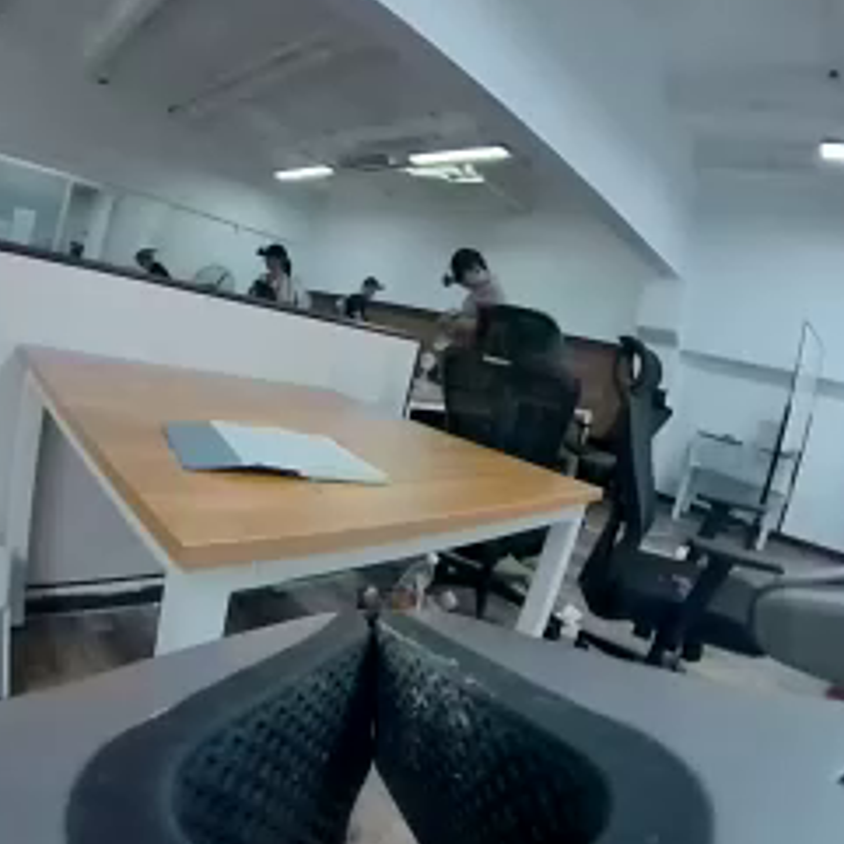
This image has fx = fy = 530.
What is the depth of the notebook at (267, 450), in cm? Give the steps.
Real size ~ 30.9 cm
Endpoints: (168, 442), (360, 459)
Size in pixels = sqrt((360 - 168)**2 + (459 - 442)**2) = 193 px
Distance = focal length * real size / size in pixels = 530 * 30.9 / 193 = 84.9 cm
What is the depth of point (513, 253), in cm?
576.2
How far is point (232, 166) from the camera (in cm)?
686.6
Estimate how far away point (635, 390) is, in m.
1.464
